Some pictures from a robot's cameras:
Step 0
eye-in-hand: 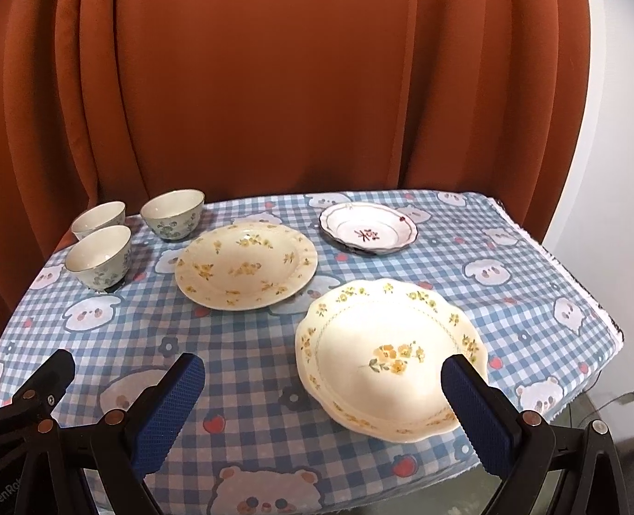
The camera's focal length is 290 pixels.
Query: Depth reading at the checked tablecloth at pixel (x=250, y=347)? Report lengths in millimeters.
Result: ~312 millimetres.
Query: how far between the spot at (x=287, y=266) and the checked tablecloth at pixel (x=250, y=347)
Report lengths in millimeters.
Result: ~142 millimetres.
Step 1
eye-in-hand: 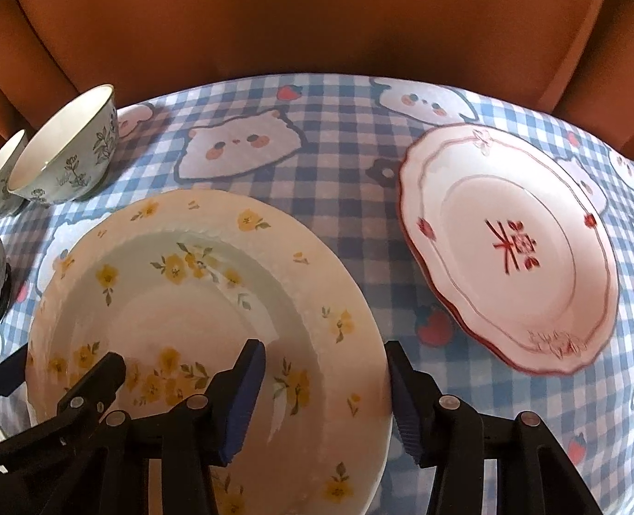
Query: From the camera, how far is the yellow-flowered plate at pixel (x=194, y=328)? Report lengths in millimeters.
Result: ~130 millimetres.
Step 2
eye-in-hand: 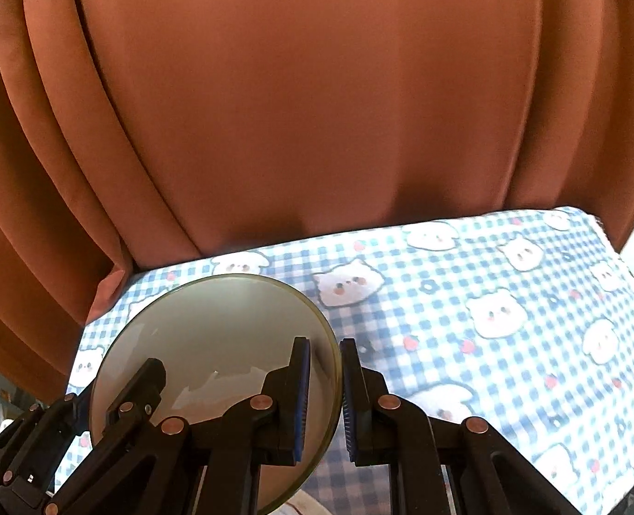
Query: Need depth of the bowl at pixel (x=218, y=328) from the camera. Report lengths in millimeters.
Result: ~159 millimetres.
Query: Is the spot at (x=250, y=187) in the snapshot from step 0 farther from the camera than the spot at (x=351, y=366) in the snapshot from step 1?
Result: Yes.
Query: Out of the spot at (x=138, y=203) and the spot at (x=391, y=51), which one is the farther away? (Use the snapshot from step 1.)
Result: The spot at (x=391, y=51).
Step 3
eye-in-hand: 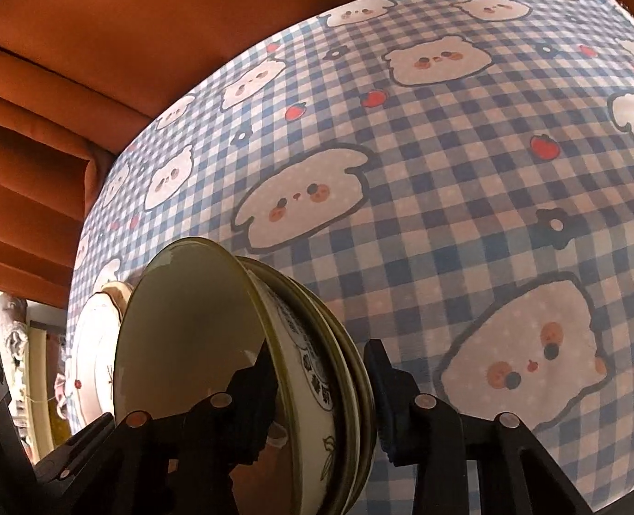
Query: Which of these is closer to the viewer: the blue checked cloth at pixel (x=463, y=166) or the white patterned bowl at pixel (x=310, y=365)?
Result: The white patterned bowl.
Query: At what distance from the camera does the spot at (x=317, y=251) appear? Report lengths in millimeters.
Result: ~191 millimetres.
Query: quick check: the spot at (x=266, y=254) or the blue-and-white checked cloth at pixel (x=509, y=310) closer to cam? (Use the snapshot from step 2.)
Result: The blue-and-white checked cloth at pixel (x=509, y=310).
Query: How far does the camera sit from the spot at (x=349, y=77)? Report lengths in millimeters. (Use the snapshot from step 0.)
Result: ~504 millimetres.
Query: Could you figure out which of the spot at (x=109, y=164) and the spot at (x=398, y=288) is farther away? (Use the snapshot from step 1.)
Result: The spot at (x=109, y=164).
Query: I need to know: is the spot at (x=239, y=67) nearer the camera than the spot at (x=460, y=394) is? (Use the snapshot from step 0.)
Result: No.
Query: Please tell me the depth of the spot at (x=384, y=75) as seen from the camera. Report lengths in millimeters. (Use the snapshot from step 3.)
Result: ~220 millimetres.
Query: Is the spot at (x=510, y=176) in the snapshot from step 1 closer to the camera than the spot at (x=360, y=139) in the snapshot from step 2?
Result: Yes.
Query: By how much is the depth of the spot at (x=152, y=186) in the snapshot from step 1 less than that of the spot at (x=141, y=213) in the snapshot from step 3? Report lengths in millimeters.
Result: 140 millimetres.
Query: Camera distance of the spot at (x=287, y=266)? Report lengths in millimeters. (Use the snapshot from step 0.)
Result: ~417 millimetres.
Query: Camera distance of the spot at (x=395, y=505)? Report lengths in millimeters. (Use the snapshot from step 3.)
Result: ~115 millimetres.
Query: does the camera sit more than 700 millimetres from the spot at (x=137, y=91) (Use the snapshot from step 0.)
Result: No.
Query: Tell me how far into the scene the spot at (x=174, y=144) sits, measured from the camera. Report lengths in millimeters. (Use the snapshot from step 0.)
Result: ~515 millimetres.
